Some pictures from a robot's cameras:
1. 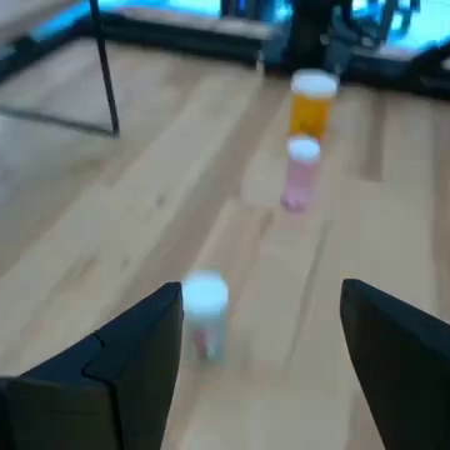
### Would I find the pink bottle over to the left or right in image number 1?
Right

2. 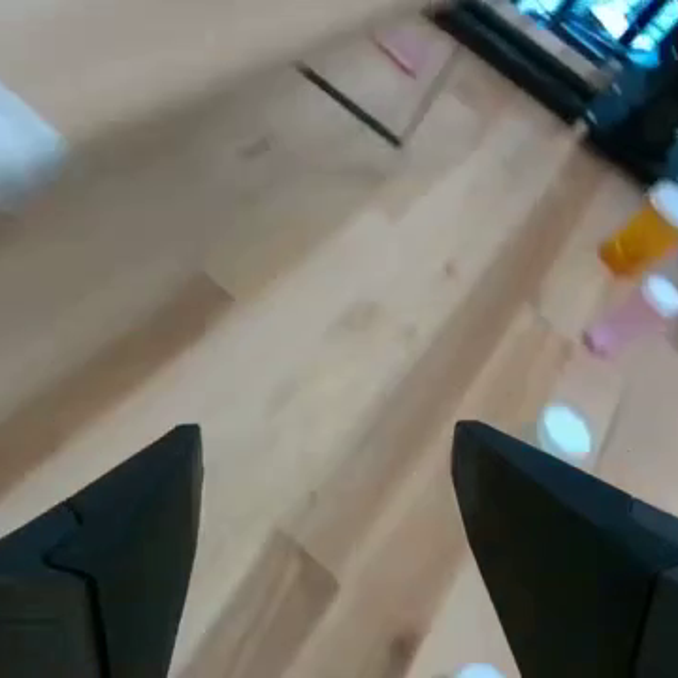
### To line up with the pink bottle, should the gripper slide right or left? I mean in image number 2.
Right

